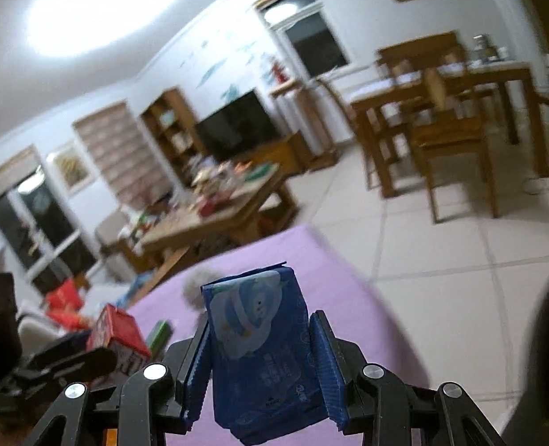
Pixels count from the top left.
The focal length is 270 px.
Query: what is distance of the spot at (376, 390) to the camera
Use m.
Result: about 0.075 m
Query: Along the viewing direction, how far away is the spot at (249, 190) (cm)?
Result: about 215.9 cm
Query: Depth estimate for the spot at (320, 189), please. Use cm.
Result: about 280.1 cm
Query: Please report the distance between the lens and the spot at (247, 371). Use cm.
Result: about 10.2 cm
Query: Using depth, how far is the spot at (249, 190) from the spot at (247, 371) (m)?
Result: about 2.089 m
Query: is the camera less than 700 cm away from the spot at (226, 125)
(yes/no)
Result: yes
